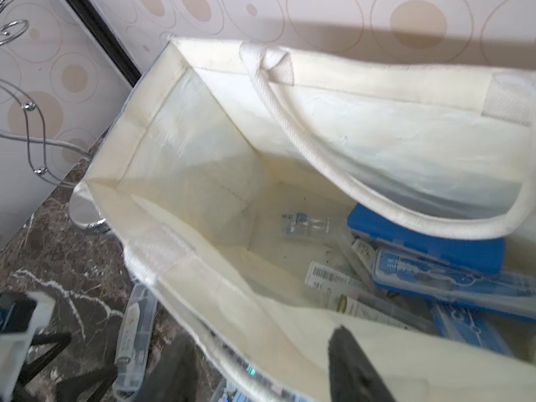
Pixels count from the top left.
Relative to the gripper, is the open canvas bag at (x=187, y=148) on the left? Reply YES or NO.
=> YES
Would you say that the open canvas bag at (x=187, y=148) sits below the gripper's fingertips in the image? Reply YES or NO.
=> NO
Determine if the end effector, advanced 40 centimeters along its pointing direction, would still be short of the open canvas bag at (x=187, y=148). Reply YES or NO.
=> NO
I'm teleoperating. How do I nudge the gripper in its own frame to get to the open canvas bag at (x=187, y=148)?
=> left by 7.7 centimeters, down by 6.1 centimeters, forward by 24.9 centimeters
